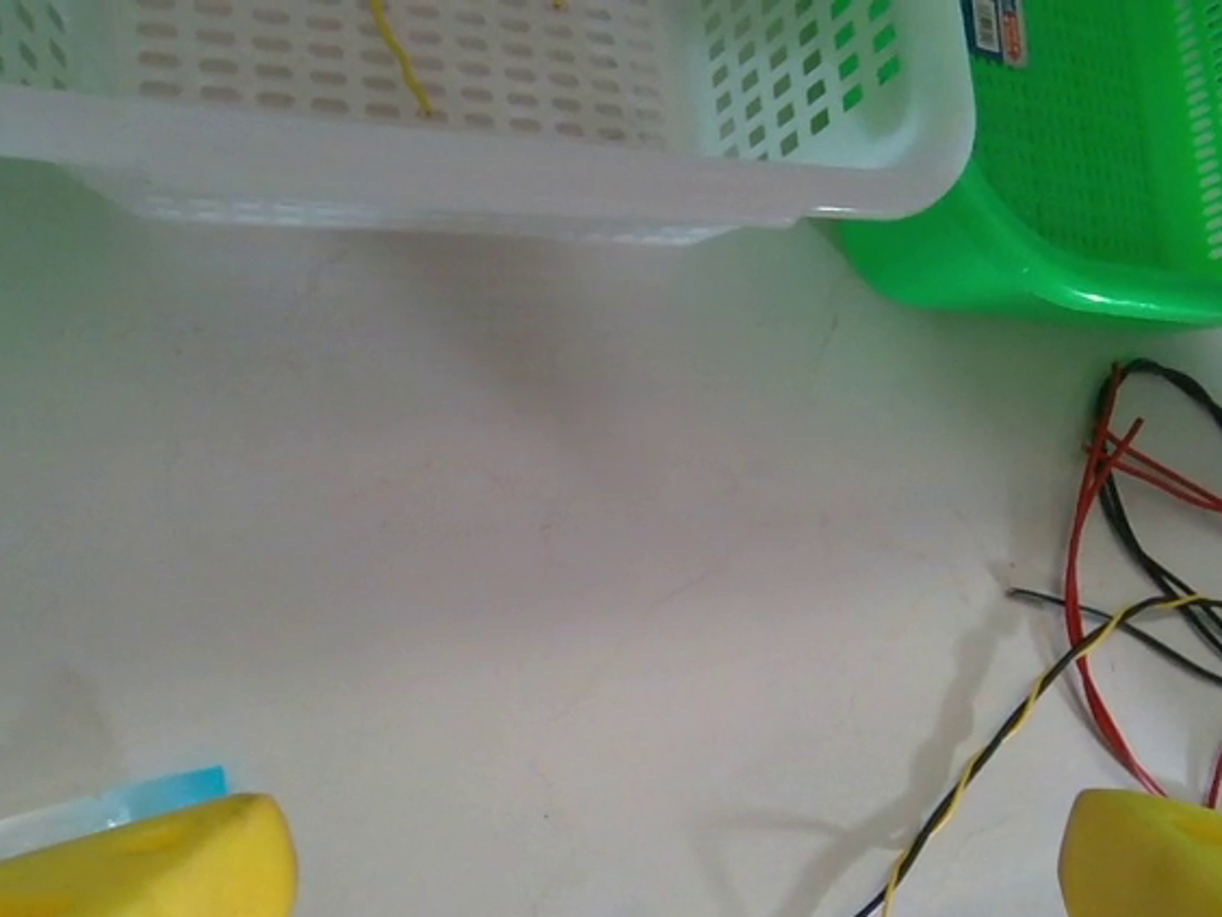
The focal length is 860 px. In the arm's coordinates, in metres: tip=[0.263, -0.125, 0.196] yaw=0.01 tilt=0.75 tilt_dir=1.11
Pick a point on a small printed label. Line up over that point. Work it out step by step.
Small printed label: pixel (991, 42)
Spot straight below the gripper: (444, 750)
Offset right in the picture ≈ 0.229 m
Offset up in the picture ≈ 0.306 m
Picture right, in the arm's axes = (cos(yaw), sin(yaw)) = (cos(0.01), sin(0.01)) = (1.000, 0.010)
Picture up, in the arm's axes = (-sin(yaw), cos(yaw)) = (-0.010, 1.000)
Move = offset right · picture right + offset up · picture up = 0.229 · (1.000, 0.010) + 0.306 · (-0.010, 1.000) = (0.226, 0.308) m
Goal = tip + move = (0.263, -0.125) + (0.226, 0.308) = (0.489, 0.183) m
Length of the move = √(0.226² + 0.308²) = 0.382 m
Lined up before moving (within 0.02 m)? 0.382 ≥ 0.02, so no
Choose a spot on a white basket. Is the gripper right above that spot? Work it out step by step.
White basket: pixel (664, 120)
Spot straight below the gripper: (444, 750)
Offset right in the picture ≈ 0.067 m
Offset up in the picture ≈ 0.223 m
Picture right, in the arm's axes = (cos(yaw), sin(yaw)) = (cos(0.01), sin(0.01)) = (1.000, 0.010)
Picture up, in the arm's axes = (-sin(yaw), cos(yaw)) = (-0.010, 1.000)
Move = offset right · picture right + offset up · picture up = 0.067 · (1.000, 0.010) + 0.223 · (-0.010, 1.000) = (0.065, 0.224) m
Goal = tip + move = (0.263, -0.125) + (0.065, 0.224) = (0.328, 0.099) m
Length of the move = √(0.065² + 0.224²) = 0.233 m
Lined up (within 0.02 m)? 0.233 ≥ 0.02, so no
